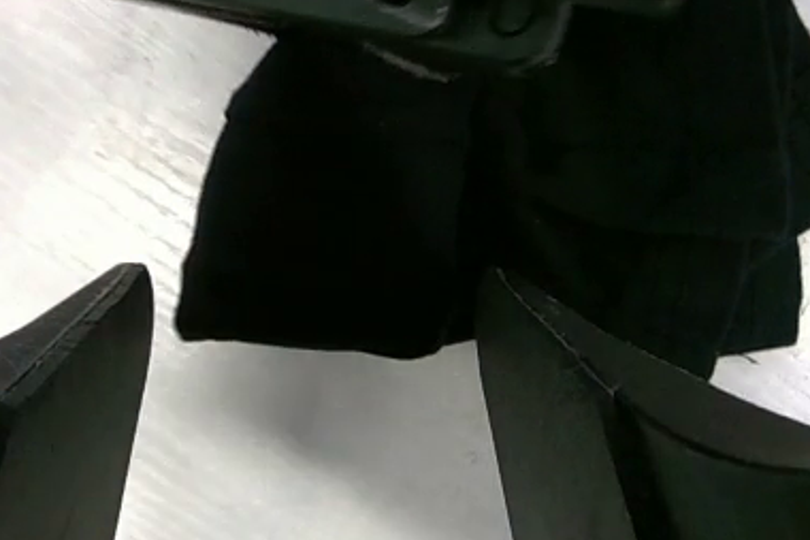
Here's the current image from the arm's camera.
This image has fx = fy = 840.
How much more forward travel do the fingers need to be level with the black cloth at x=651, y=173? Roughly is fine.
About 2cm
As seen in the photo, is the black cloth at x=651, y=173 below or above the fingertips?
Above
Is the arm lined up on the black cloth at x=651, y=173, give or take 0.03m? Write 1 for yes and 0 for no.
0
